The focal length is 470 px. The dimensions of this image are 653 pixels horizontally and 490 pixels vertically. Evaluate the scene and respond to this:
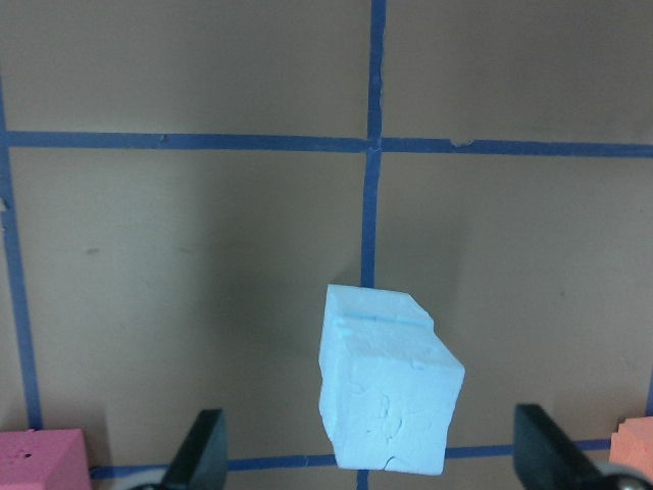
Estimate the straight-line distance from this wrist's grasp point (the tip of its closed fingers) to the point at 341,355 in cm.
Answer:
8.3

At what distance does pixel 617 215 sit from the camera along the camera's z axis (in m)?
0.36

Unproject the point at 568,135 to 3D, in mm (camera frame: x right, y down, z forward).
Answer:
(172, -80, 339)

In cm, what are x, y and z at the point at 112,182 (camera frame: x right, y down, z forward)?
(-14.2, -4.3, 31.1)

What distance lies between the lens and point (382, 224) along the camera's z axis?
33.7 centimetres

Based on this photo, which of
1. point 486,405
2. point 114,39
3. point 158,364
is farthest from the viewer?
point 486,405

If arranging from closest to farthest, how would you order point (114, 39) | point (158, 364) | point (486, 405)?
point (114, 39), point (158, 364), point (486, 405)

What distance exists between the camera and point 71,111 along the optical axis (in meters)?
0.30

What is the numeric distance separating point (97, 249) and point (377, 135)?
204 millimetres

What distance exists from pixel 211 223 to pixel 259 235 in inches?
1.32

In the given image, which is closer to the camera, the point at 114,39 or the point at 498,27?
the point at 114,39

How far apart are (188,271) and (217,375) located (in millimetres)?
81

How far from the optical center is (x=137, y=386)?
341mm

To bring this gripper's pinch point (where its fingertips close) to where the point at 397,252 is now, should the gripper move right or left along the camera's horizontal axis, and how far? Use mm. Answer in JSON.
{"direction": "right", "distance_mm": 37}

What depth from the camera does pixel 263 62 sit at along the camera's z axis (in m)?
0.31

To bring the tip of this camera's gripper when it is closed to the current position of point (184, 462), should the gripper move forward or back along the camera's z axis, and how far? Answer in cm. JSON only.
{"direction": "back", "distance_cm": 4.6}

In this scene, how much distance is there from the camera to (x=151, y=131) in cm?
30.7

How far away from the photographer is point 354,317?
286 mm

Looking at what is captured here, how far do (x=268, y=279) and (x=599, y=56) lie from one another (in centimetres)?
27.9

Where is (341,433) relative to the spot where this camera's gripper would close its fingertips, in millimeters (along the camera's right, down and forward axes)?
(-6, 36, 77)

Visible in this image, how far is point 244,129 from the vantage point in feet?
1.03

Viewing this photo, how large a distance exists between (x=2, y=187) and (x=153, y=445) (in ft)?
0.68

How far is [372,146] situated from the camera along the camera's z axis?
1.067 ft

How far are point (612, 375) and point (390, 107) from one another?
0.28 m

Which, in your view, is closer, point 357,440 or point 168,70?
point 357,440

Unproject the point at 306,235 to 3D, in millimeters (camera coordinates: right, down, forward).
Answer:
(-16, -8, 333)
